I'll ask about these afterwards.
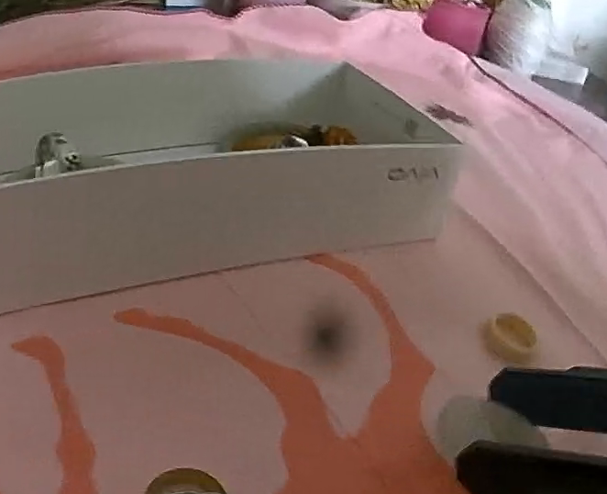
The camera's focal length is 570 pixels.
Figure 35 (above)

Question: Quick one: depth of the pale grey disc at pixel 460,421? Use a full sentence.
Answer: Relative to the camera, the pale grey disc at pixel 460,421 sits at a depth of 16.5 cm.

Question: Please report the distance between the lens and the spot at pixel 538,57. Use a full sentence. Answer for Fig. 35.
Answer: The camera sees the spot at pixel 538,57 at a depth of 53.4 cm.

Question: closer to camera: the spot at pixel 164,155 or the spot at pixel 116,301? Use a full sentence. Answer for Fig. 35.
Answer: Between the spot at pixel 164,155 and the spot at pixel 116,301, the lens is nearest to the spot at pixel 116,301.

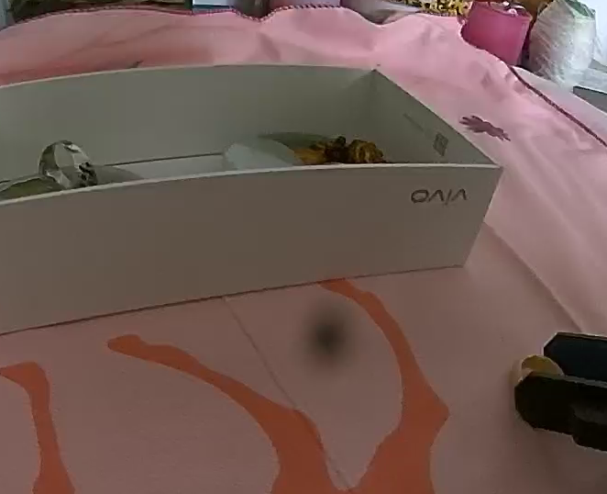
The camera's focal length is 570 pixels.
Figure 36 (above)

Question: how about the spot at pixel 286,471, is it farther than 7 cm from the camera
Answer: yes

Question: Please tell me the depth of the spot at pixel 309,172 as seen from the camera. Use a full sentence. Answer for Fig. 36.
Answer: The spot at pixel 309,172 lies at roughly 16.6 cm from the camera.

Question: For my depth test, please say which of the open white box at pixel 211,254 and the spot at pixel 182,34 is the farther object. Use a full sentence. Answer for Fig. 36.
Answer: Of the open white box at pixel 211,254 and the spot at pixel 182,34, the one sitting further away is the spot at pixel 182,34.

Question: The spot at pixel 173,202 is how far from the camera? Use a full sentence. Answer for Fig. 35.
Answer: Measured from the camera, the spot at pixel 173,202 is 16.9 cm away.

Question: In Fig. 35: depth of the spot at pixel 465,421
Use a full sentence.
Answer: The spot at pixel 465,421 has a depth from the camera of 16.6 cm.

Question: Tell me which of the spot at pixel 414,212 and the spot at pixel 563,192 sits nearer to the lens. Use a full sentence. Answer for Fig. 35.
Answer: Looking at the spot at pixel 414,212 and the spot at pixel 563,192, the camera sits closer to the spot at pixel 414,212.

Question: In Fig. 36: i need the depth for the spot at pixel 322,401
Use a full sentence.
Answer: The camera sees the spot at pixel 322,401 at a depth of 15.7 cm.

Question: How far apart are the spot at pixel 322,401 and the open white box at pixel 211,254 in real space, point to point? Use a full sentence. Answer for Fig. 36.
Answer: The spot at pixel 322,401 and the open white box at pixel 211,254 are 5.4 cm apart.

